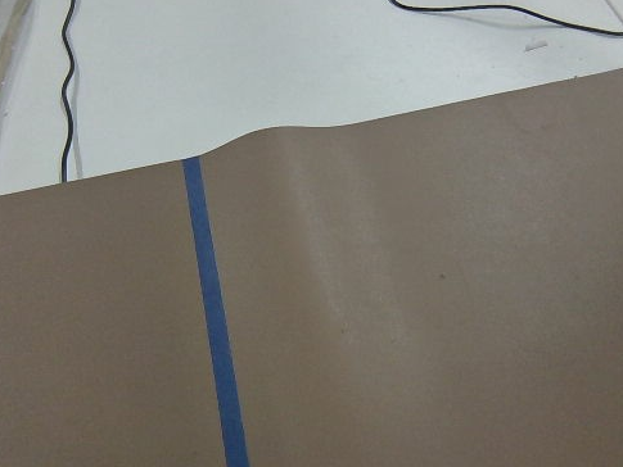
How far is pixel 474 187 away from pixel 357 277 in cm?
9.0

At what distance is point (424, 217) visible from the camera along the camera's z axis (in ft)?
1.10

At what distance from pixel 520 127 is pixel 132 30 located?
40.0 cm

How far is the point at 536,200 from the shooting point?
1.100 feet

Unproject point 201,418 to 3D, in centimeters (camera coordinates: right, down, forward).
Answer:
(-5.2, 8.8, 28.4)

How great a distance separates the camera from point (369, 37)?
0.57 meters

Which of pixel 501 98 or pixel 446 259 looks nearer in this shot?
pixel 446 259

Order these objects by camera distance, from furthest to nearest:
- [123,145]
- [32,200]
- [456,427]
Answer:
[123,145], [32,200], [456,427]

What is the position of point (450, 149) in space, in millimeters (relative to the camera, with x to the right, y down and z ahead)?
(84, -51, 358)

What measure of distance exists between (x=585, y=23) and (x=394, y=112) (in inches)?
8.51

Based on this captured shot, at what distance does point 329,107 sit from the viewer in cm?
52.5

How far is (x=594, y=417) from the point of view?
0.891 ft

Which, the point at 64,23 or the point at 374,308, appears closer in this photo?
the point at 374,308

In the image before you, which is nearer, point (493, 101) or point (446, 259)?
point (446, 259)

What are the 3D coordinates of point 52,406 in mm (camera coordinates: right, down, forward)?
(-125, 83, 292)

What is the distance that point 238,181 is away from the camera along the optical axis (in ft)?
1.16

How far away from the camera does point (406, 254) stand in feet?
1.06

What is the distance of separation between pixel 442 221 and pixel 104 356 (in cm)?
19.2

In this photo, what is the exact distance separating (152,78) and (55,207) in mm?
237

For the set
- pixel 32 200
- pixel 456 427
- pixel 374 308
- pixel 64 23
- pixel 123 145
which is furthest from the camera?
pixel 64 23

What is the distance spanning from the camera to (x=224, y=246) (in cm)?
33.2

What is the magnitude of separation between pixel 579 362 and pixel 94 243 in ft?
0.87

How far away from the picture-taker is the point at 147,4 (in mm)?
611
